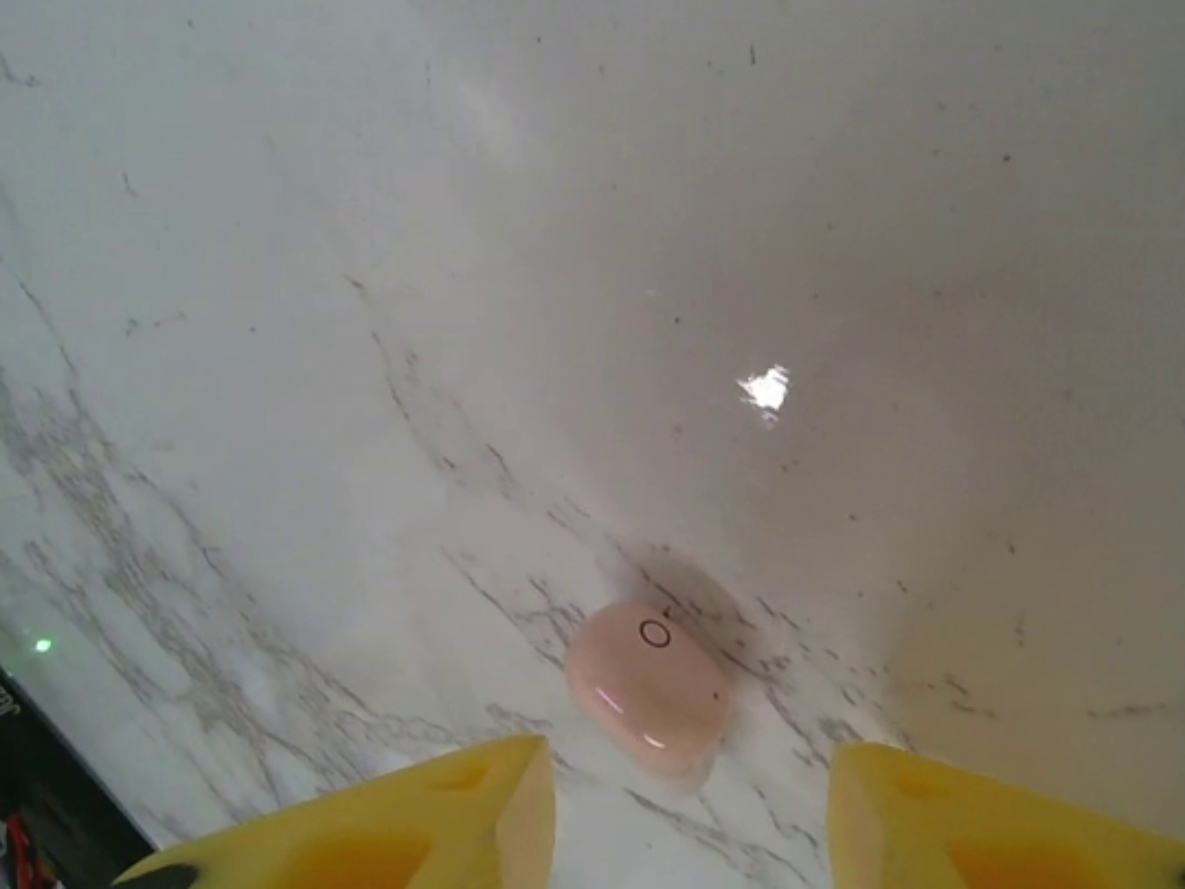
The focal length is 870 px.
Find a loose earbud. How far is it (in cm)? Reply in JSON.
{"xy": [648, 681], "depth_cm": 10.1}
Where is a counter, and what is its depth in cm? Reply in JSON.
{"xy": [973, 242], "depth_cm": 7.3}
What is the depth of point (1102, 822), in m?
0.070
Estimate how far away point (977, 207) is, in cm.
7.2
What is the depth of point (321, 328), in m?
0.124
